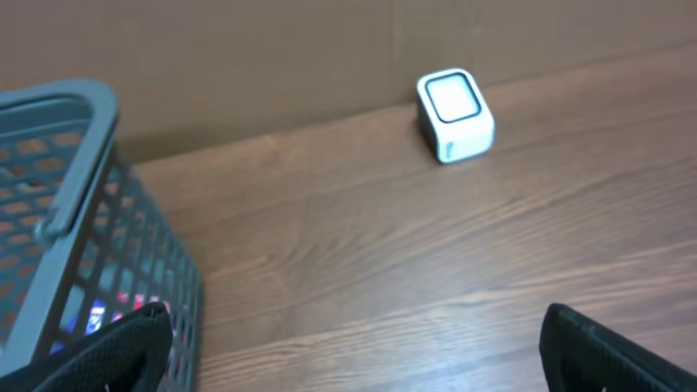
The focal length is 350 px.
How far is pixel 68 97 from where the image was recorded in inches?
11.27

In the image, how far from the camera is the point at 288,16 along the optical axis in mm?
519

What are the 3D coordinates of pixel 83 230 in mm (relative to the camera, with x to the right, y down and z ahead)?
(-167, 21, 219)

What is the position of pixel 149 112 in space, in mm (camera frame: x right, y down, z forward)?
(-345, -146, 605)

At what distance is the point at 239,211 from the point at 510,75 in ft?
1.800

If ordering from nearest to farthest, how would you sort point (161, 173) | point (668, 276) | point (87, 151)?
point (87, 151) < point (668, 276) < point (161, 173)

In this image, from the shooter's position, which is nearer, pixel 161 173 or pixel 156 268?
pixel 156 268

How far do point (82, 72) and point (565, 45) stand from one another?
81.0cm

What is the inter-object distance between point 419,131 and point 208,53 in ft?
1.191

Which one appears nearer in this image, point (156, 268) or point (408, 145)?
point (156, 268)

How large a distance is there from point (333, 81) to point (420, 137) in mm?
179

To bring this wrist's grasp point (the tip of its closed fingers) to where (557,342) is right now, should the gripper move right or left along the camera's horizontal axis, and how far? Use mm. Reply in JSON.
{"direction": "right", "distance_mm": 49}

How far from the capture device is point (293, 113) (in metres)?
0.650

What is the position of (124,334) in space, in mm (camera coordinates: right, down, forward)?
(-50, 30, 77)

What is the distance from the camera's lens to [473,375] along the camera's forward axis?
38.3 cm

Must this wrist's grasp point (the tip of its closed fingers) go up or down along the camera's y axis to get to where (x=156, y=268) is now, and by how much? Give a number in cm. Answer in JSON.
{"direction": "down", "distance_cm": 3.5}

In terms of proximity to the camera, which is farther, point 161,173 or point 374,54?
point 161,173

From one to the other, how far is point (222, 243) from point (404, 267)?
267 millimetres

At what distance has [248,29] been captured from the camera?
52.5cm

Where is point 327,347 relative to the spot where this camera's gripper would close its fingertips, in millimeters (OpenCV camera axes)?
(-26, 144, 322)

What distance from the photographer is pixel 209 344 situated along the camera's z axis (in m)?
0.435

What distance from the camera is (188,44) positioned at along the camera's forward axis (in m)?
0.527

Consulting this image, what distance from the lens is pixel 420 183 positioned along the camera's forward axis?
54.6 cm

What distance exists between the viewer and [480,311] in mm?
421

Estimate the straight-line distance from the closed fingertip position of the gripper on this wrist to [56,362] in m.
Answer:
0.062

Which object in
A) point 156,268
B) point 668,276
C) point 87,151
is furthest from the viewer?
point 668,276

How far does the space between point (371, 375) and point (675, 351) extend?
0.325 meters
